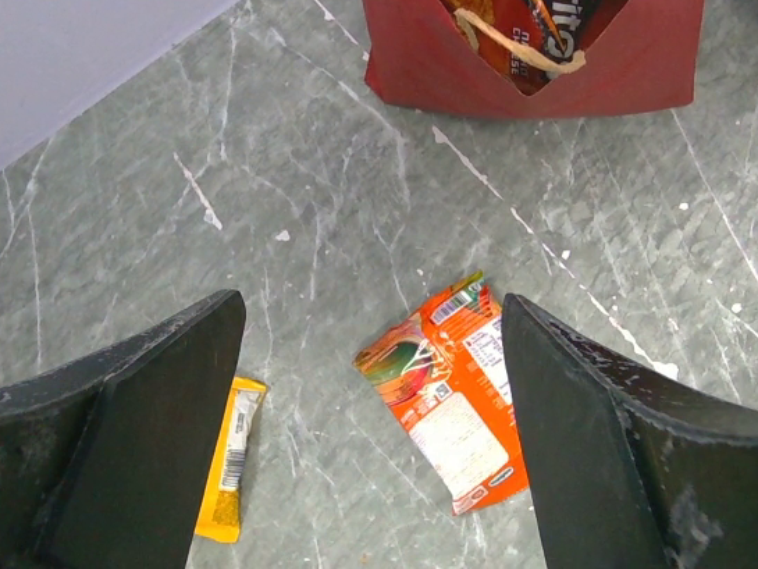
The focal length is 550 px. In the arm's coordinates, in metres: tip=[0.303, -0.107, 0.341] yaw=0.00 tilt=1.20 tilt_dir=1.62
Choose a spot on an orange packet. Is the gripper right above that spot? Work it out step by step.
Orange packet: pixel (436, 367)
Going straight down, the gripper lands at: (446, 384)
Error right in the image ≈ -0.008 m
Error up in the image ≈ 0.013 m
Image right, in the arm's axes = (cos(yaw), sin(yaw)) = (cos(0.00), sin(0.00)) = (1.000, 0.000)
Image up, in the arm's axes = (-sin(yaw), cos(yaw)) = (0.000, 1.000)
Move = error right * image right + error up * image up = -0.008 * (1.000, 0.000) + 0.013 * (0.000, 1.000) = (-0.008, 0.013) m
New position = tip + move = (0.303, -0.107) + (-0.008, 0.013) = (0.295, -0.094) m
Length of the move = sqrt((-0.008)^2 + 0.013^2) = 0.015 m
Lined up (within 0.02 m)? 0.015 < 0.02, so yes
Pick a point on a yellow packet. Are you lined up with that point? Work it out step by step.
Yellow packet: pixel (219, 523)
Going straight down, the gripper lands at: (446, 384)
Error right in the image ≈ -0.187 m
Error up in the image ≈ -0.108 m
Image right, in the arm's axes = (cos(yaw), sin(yaw)) = (cos(0.00), sin(0.00)) = (1.000, 0.000)
Image up, in the arm's axes = (-sin(yaw), cos(yaw)) = (0.000, 1.000)
Move = error right * image right + error up * image up = -0.187 * (1.000, 0.000) + (-0.108) * (0.000, 1.000) = (-0.187, -0.108) m
New position = tip + move = (0.303, -0.107) + (-0.187, -0.108) = (0.116, -0.215) m
Length of the move = sqrt((-0.187)^2 + (-0.108)^2) = 0.216 m
Lined up (within 0.02 m)? 0.216 >= 0.02, so no
